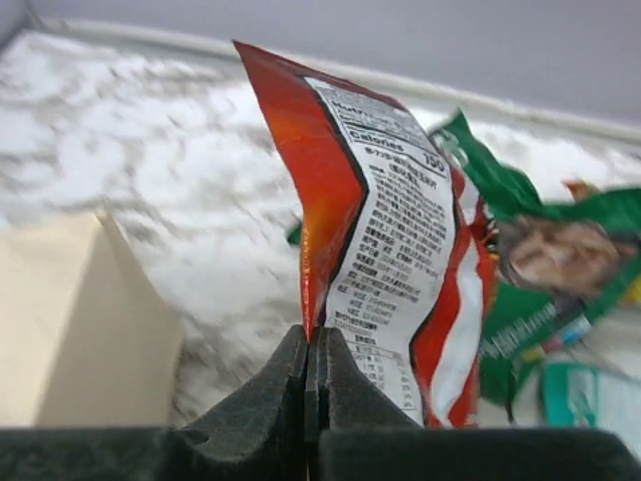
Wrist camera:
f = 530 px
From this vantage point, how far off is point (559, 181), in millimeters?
465 millimeters, roughly.
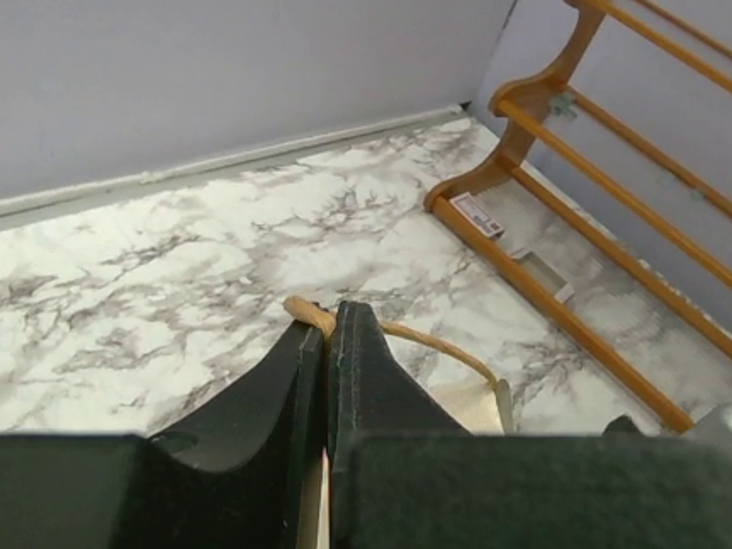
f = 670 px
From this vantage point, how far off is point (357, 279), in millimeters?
699 millimeters, roughly.
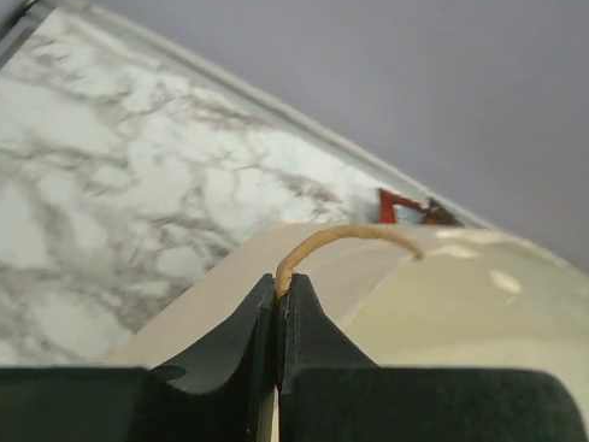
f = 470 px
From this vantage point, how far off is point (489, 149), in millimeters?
670 millimeters, roughly.
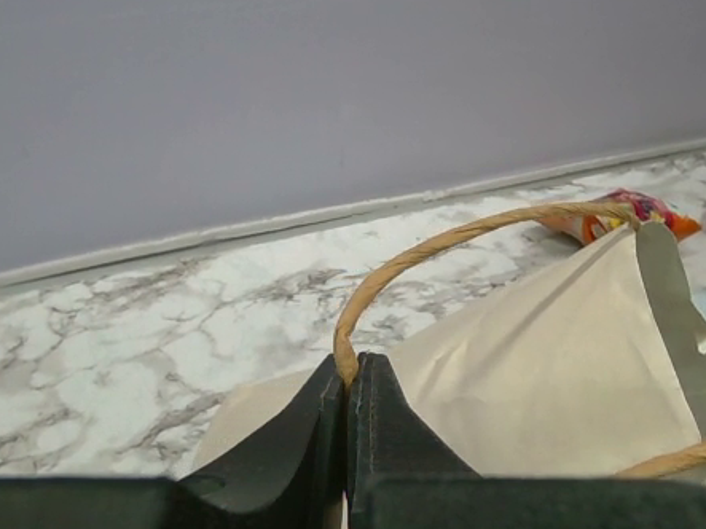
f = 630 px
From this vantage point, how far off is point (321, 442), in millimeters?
92 millimeters, roughly.
